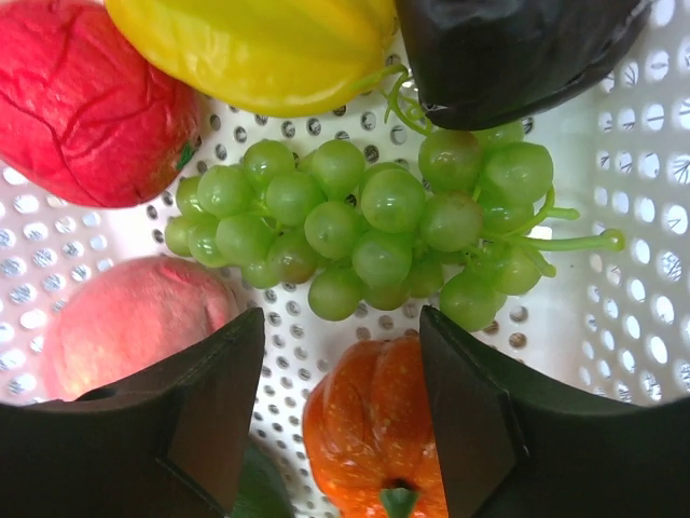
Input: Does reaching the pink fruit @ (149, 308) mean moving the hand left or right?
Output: Left
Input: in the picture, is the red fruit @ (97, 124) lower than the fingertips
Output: Nope
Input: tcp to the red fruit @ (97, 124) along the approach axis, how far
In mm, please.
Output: 30 millimetres
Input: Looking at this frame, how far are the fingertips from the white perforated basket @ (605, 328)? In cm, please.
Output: 8.8 centimetres
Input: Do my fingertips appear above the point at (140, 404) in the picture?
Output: Yep
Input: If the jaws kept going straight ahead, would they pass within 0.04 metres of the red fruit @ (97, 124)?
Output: Nope
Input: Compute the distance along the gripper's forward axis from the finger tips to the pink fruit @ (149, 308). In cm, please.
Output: 0.5 centimetres
